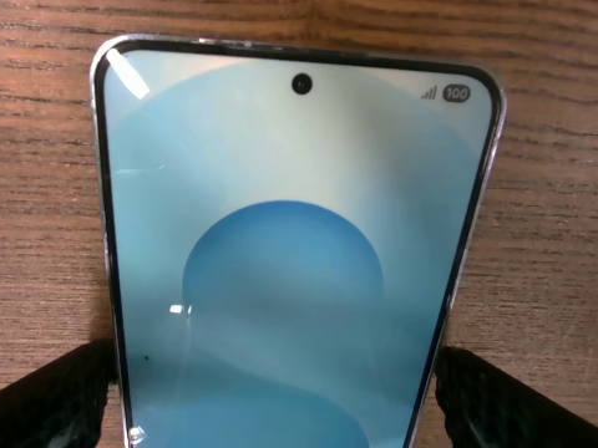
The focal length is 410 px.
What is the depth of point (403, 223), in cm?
8.2
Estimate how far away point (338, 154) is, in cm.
7.6
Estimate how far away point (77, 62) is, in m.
0.073
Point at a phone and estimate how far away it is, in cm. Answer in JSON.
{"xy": [297, 157], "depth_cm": 7.6}
